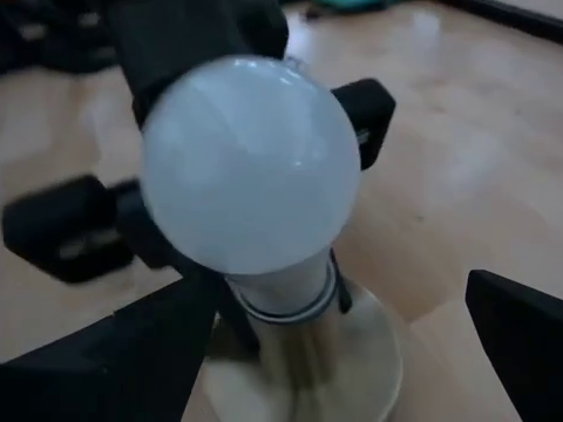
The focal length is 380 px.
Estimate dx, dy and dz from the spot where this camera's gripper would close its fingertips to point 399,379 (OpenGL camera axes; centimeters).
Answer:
(4.1, -6.5, -8.0)

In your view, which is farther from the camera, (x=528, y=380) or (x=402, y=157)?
(x=402, y=157)

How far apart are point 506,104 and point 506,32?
0.636ft

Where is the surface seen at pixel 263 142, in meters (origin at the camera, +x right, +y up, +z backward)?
(-0.004, 0.015, -0.084)

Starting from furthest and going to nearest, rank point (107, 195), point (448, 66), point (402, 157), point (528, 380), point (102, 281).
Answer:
point (448, 66), point (402, 157), point (102, 281), point (107, 195), point (528, 380)

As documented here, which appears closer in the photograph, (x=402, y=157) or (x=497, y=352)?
(x=497, y=352)

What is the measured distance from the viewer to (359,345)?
204 millimetres

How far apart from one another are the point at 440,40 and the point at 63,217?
0.483m

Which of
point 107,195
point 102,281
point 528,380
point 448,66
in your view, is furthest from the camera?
point 448,66

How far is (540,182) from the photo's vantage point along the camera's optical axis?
27.6 centimetres

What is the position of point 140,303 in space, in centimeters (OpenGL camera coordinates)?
(-3.0, -2.0, -8.4)

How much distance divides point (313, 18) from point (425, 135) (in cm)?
33.6

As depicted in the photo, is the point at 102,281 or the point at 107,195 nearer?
the point at 107,195

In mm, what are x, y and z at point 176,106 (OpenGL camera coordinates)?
(-24, 24, -89)

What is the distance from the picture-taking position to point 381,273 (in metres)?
0.238

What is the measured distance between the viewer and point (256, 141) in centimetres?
8.4

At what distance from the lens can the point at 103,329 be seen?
7.1cm

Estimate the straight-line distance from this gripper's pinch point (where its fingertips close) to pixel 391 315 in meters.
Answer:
0.124

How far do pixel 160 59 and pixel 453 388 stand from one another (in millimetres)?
197

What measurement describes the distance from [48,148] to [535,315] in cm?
43.0

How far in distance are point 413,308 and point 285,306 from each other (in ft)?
0.386

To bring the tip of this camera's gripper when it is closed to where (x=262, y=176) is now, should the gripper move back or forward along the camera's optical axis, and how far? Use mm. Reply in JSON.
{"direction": "back", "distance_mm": 24}

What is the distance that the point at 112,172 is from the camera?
0.347m

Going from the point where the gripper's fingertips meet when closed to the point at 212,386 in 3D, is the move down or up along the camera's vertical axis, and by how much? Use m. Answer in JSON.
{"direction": "down", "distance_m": 0.071}

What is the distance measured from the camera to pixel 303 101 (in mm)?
87

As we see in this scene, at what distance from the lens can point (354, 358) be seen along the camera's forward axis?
0.653 feet

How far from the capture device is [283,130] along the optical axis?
0.085 meters
